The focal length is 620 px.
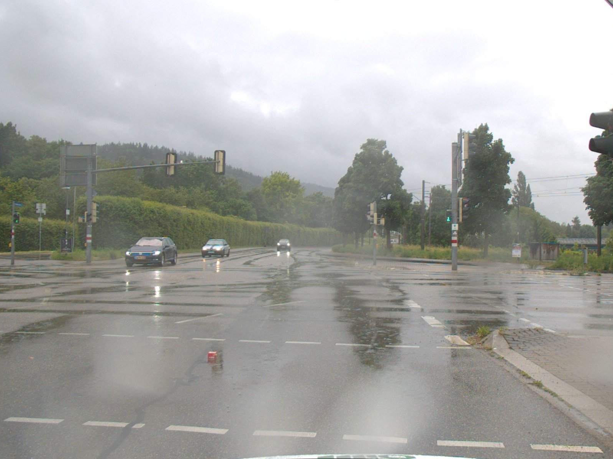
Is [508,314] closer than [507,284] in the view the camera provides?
Yes

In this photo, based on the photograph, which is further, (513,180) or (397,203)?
(397,203)

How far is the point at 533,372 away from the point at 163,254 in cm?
2678

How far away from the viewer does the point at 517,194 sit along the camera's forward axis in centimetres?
4177

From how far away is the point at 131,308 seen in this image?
41.7 ft

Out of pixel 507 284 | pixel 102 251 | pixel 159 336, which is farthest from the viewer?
pixel 102 251

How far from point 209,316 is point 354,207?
40625mm

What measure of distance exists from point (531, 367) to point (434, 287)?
11708 millimetres

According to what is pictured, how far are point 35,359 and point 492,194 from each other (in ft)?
130

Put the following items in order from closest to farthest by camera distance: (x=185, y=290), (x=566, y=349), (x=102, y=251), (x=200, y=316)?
(x=566, y=349), (x=200, y=316), (x=185, y=290), (x=102, y=251)

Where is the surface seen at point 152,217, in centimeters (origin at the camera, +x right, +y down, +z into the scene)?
(-1250, -92, 5091)

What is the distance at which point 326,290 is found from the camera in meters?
17.5

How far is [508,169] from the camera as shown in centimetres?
4416

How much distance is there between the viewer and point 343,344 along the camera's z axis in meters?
8.75

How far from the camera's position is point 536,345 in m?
8.38

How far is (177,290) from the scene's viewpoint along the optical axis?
1731cm

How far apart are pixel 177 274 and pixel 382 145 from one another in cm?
3181

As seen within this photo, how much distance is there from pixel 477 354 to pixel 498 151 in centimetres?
3683

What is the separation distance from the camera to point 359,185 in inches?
2045

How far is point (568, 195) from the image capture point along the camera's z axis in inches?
254

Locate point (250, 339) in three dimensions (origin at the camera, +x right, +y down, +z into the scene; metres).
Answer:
(-0.81, 1.53, 9.08)

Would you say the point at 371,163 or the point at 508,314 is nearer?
the point at 508,314

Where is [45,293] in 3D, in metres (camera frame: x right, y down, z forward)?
(-6.66, 1.55, 16.10)
